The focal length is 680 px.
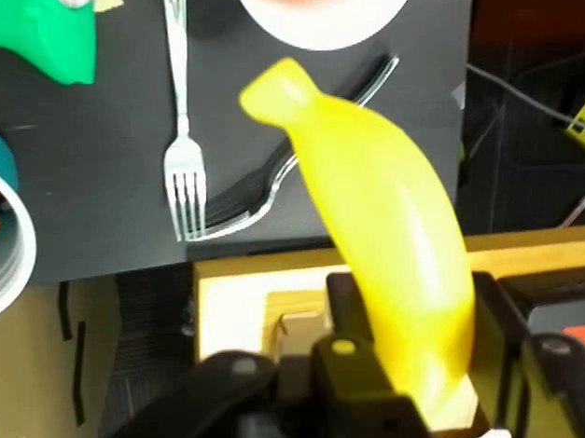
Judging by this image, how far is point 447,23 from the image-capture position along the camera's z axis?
0.48m

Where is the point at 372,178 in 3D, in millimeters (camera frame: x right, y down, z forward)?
(18, -9, 153)

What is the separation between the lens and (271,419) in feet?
0.38

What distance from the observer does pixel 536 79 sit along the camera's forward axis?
1.48 metres

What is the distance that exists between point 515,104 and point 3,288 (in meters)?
1.30

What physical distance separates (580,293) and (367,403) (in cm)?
47.8

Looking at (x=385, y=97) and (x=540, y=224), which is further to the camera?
(x=540, y=224)

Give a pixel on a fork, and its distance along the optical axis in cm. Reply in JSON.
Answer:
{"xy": [178, 91], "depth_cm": 44.1}

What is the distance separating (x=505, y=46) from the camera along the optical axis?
4.715ft

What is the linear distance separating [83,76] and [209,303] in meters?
0.18

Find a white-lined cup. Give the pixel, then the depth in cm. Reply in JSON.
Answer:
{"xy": [375, 8], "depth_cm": 34.7}

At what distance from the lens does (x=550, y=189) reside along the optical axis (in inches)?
60.91

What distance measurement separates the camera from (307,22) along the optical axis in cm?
34.7

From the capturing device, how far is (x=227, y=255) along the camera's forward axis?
1.646 ft

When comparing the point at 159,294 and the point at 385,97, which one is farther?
the point at 159,294

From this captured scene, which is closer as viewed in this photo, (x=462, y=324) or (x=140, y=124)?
(x=462, y=324)

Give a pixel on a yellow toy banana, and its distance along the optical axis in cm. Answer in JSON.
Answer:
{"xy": [389, 195], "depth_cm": 15.2}

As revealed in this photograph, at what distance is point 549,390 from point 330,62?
38.3cm

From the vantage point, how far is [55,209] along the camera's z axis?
45.5cm

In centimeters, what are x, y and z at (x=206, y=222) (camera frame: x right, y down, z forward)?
(-6.2, 0.2, 48.9)
